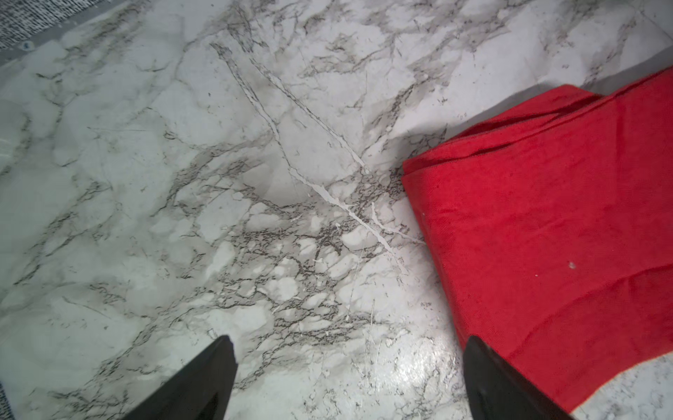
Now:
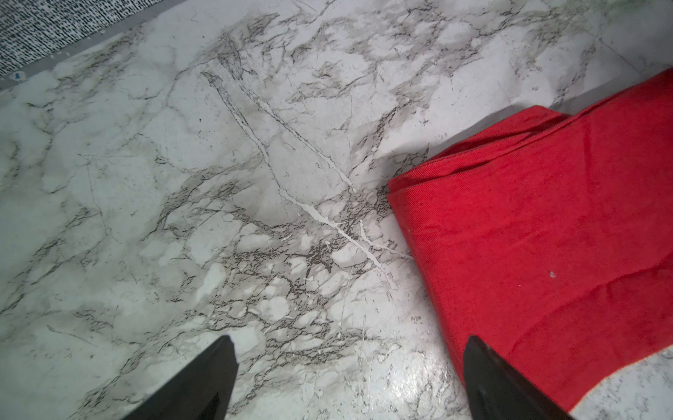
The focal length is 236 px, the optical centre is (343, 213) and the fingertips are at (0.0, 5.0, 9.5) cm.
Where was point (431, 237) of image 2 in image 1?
[447, 221]
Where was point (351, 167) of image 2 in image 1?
[364, 147]
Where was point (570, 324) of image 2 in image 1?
[588, 316]
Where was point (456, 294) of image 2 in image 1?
[470, 281]
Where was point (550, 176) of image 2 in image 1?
[577, 161]
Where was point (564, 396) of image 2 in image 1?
[577, 389]
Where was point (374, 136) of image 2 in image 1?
[389, 115]
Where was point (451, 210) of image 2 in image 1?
[469, 194]
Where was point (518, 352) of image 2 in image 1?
[530, 343]
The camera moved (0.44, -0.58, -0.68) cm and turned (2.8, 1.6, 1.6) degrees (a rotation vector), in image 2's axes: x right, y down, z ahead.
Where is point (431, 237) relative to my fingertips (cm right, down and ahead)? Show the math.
In image 1: (447, 221)
Lens distortion: small
Without the rotation = (447, 221) rotated by (-2.8, -1.6, -1.6) degrees = (440, 230)
Disparity in x = 440 - 431 = 9 px, too small to triangulate
Estimated depth ≈ 20.4 cm
Right of the camera ≈ 7.6 cm
Down from the camera ≈ 1.9 cm
Offset = (right, down, depth) - fingertips = (7.6, 1.9, 20.4) - (0.0, 5.0, 9.5) = (7.6, -3.1, 10.9) cm
Would the fingertips close on that exact spot? no
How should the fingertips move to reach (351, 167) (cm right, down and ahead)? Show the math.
In image 1: (364, 147)
Lens distortion: small
Without the rotation = (364, 147) rotated by (-2.8, -1.6, -1.6) degrees = (355, 159)
Disparity in y = 159 - 167 = -8 px, too small to triangulate
Estimated depth ≈ 24.9 cm
Right of the camera ≈ 0.9 cm
Down from the camera ≈ -4.6 cm
Offset = (right, down, depth) - fingertips = (0.9, -4.6, 24.9) - (0.0, 5.0, 9.5) = (0.9, -9.6, 15.4) cm
Would the fingertips close on that exact spot? no
